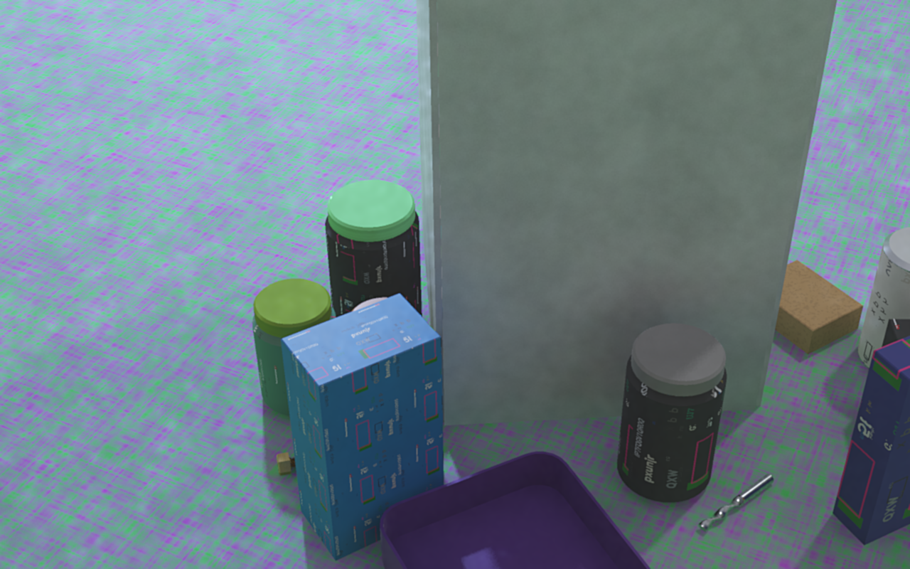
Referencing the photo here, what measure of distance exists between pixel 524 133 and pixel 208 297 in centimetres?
43.0

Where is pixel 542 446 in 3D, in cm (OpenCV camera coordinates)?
(7.2, 13.2, 106.5)

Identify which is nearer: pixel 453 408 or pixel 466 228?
pixel 466 228

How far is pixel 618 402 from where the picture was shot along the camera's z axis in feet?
3.550

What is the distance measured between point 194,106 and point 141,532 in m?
0.637

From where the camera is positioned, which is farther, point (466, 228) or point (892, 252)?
point (892, 252)

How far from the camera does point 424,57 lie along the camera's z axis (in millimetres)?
985

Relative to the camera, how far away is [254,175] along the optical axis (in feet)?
4.533

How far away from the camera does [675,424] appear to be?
95.6cm

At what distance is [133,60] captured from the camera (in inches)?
62.20

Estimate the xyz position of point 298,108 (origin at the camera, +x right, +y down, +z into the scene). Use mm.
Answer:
(-179, -201, 1489)

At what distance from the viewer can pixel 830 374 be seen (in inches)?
44.51

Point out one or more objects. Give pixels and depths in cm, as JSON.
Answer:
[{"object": "box", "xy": [814, 309], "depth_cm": 115.5}, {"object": "jar", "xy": [671, 412], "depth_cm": 95.0}]

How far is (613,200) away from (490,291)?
0.394 feet

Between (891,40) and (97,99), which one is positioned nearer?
(97,99)

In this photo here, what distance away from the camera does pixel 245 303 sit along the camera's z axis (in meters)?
1.213

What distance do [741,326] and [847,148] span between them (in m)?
0.461

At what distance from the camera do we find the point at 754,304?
102.5 centimetres
